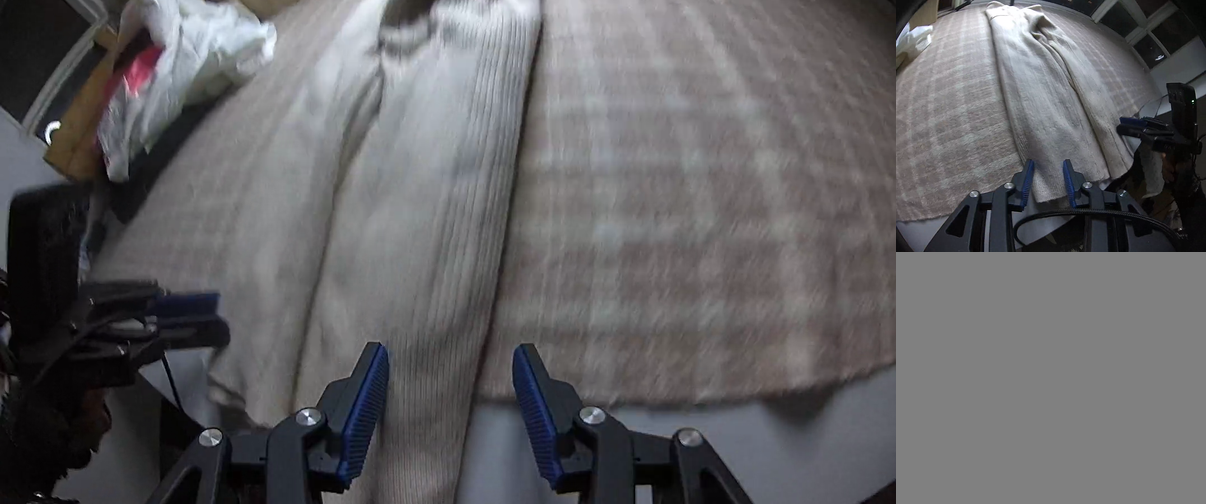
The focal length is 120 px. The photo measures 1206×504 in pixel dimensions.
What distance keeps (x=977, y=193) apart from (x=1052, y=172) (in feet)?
0.28

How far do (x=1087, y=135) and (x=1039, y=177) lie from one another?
0.299 feet

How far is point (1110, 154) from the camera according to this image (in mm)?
172

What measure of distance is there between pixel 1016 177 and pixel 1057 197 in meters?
0.06

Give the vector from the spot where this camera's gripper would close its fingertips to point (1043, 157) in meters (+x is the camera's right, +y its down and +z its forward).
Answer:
(-0.008, -0.005, 0.001)

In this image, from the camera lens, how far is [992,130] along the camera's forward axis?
12.9 cm

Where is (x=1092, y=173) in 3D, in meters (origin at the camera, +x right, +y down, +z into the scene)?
(0.057, 0.058, 0.148)

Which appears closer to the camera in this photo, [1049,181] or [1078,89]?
[1049,181]

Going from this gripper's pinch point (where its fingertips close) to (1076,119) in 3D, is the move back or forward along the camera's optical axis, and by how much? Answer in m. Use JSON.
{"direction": "forward", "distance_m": 0.036}

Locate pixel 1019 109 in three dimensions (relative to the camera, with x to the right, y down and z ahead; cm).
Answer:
(-3.6, -2.6, 13.7)

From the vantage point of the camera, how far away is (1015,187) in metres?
0.08

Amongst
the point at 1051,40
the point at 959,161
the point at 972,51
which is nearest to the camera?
the point at 959,161

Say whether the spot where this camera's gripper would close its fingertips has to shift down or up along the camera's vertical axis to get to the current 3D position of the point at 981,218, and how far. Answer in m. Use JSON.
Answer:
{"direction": "down", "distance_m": 0.023}

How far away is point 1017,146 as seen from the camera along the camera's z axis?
0.13 metres

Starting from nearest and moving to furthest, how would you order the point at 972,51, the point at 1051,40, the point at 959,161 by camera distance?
1. the point at 959,161
2. the point at 972,51
3. the point at 1051,40

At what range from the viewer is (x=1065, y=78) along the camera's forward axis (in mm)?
179

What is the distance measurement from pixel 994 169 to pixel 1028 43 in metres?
0.22

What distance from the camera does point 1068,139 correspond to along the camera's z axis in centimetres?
14.9

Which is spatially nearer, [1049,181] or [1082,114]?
[1049,181]

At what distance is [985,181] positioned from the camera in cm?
10.9

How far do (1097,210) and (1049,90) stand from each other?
0.15 metres

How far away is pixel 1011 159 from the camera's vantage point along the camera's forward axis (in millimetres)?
128

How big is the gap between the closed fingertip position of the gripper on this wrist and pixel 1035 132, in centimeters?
3.7

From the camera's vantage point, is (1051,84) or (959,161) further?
(1051,84)

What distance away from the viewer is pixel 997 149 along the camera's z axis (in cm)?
12.5

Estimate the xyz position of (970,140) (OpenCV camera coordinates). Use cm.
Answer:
(-9.4, 1.1, 11.7)

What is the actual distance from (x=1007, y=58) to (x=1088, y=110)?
0.15 meters
